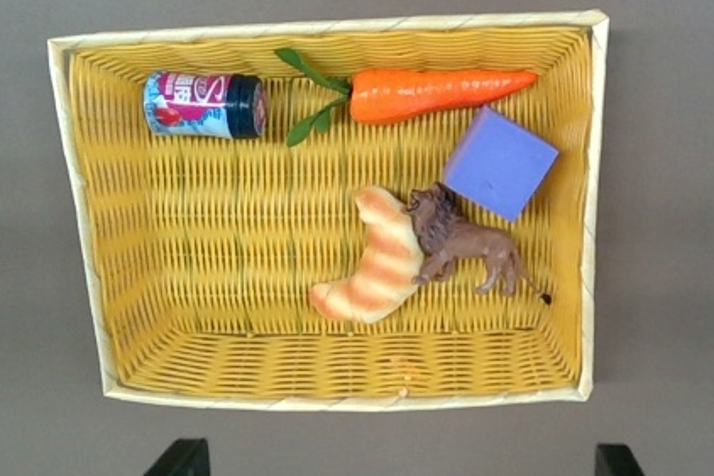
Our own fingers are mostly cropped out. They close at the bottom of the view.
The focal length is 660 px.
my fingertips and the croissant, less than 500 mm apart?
yep
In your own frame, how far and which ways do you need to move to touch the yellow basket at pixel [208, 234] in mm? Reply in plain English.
Estimate: 189 mm left, 3 mm up and 386 mm forward.
